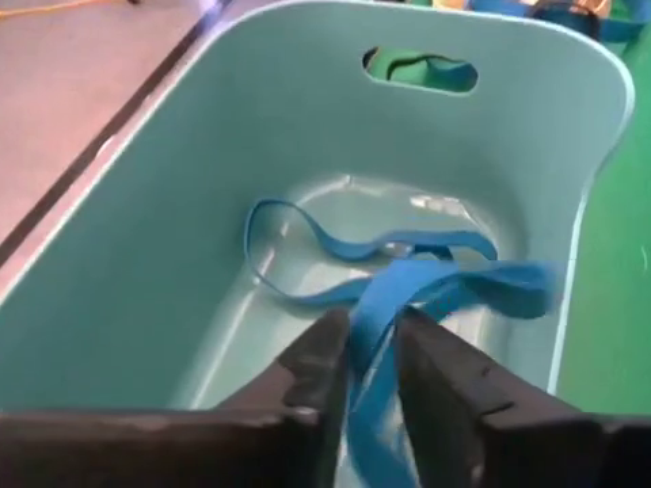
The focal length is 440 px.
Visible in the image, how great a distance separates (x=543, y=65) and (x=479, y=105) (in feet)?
0.119

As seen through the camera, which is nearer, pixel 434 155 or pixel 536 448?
pixel 536 448

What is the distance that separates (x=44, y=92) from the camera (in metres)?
1.925

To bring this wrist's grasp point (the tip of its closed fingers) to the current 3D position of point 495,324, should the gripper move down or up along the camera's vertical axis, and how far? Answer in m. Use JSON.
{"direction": "down", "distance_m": 0.023}

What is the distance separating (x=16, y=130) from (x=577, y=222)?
2.190 m

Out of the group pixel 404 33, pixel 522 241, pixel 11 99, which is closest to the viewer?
pixel 404 33

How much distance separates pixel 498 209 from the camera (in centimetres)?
25.9

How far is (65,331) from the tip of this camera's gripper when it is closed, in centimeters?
12.9

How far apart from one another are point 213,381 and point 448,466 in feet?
0.634

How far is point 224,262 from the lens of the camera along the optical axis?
0.833 ft

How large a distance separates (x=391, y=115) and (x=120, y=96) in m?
1.899

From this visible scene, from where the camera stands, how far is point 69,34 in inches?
83.62

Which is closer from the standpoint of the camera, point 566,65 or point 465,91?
point 566,65

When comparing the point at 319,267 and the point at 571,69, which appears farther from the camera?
the point at 319,267

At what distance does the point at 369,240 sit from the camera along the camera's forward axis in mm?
273

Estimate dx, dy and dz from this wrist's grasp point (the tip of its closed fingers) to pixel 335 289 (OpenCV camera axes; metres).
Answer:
(-0.006, 0.006, 0.146)

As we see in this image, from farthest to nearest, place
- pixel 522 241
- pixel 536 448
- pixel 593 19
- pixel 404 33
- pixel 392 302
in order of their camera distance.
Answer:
pixel 593 19
pixel 522 241
pixel 404 33
pixel 392 302
pixel 536 448

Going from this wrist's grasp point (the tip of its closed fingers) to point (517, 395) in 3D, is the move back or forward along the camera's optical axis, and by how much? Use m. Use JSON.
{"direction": "back", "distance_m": 0.048}

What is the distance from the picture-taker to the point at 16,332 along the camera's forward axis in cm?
15.4

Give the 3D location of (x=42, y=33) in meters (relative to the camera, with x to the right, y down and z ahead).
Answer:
(-1.386, -1.035, 2.162)

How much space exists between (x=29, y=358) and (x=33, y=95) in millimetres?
2227

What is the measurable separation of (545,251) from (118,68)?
7.043 feet

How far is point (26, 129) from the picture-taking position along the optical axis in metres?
1.816

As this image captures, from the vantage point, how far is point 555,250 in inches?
7.76

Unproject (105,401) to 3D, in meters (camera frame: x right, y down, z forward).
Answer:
(-0.097, 0.069, 0.192)

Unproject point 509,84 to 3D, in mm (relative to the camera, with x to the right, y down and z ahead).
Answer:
(88, -76, 208)

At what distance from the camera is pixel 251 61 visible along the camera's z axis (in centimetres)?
23.1
